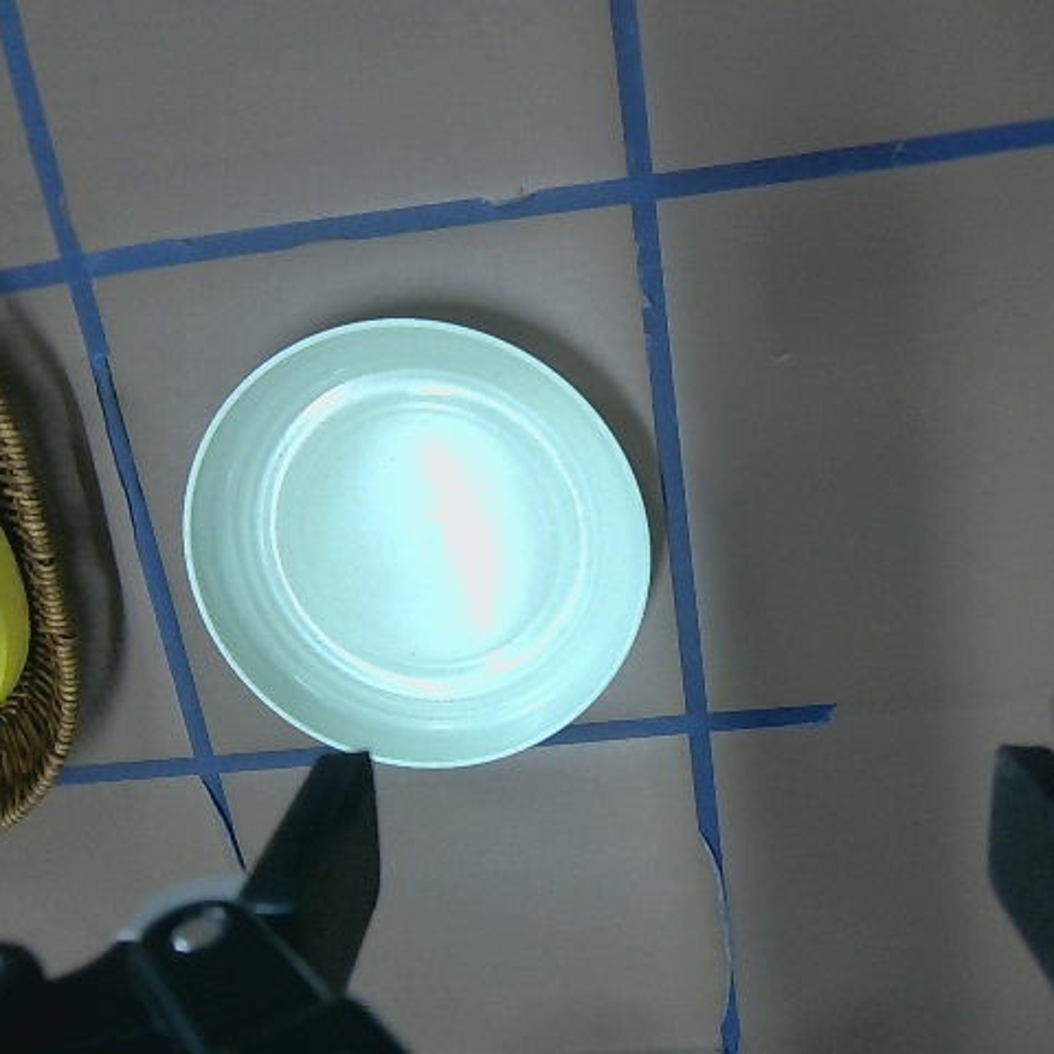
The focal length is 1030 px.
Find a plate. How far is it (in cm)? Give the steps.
Pixel: (418, 532)
Opposite edges: (249, 376), (583, 709)
Apparent span = sqrt((583 - 249)^2 + (709 - 376)^2) = 472 px
Actual span: about 19.6 cm
Distance = focal length * actual span / apparent span = 1030 * 19.6 / 472 = 42.8 cm
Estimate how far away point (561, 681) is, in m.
0.451
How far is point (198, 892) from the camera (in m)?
0.518
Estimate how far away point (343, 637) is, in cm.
46.0
